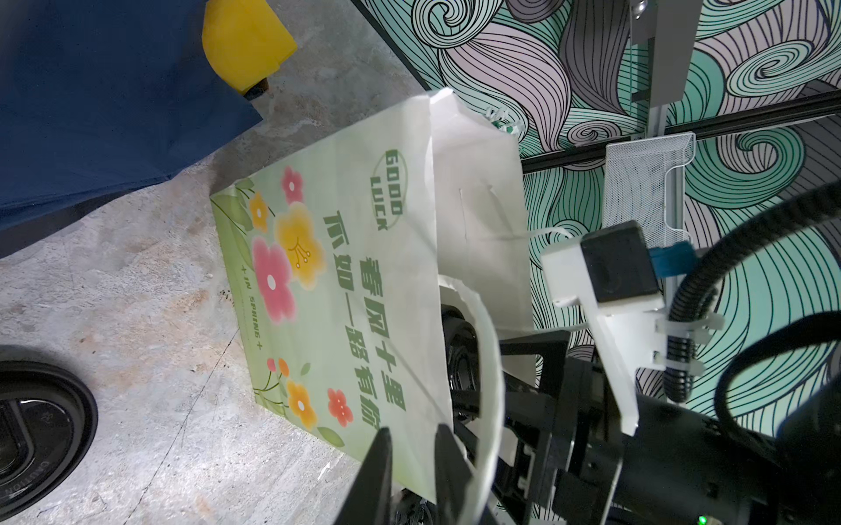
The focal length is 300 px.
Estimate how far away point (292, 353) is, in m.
0.247
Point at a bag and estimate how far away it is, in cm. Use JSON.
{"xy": [337, 245], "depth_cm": 17.1}
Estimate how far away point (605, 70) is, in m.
0.567
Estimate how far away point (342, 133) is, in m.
0.146
